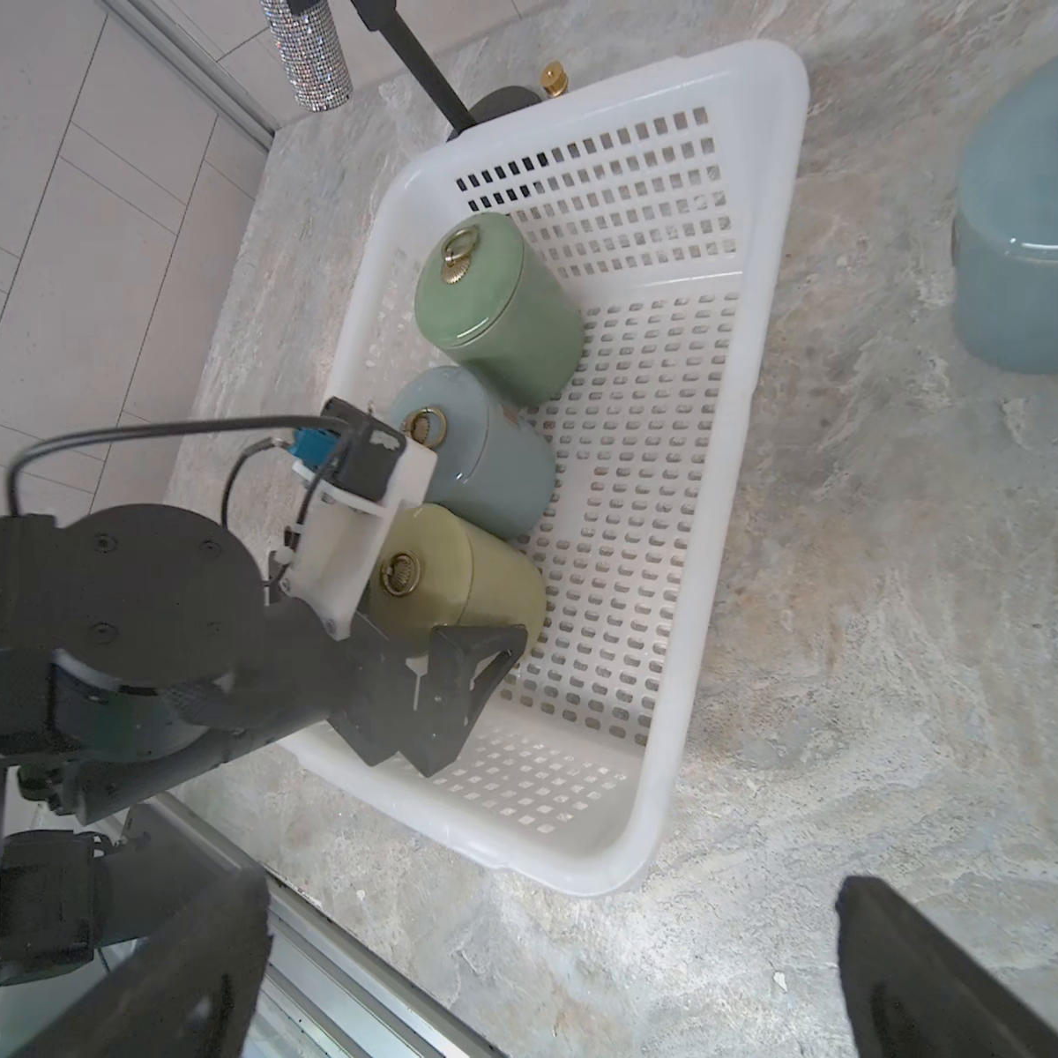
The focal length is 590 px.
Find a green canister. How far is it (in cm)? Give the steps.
Location: (495, 310)
Edges: (448, 355), (553, 276)
Apparent size = sqrt((553 - 448)^2 + (355 - 276)^2) = 131 px
Real size: about 7.8 cm
Distance = focal length * real size / apparent size = 590 * 7.8 / 131 = 35.1 cm
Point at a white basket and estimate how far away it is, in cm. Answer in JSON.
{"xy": [641, 174], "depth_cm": 32.5}
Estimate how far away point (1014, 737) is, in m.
0.251
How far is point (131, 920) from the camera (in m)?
0.461
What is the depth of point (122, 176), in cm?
68.2
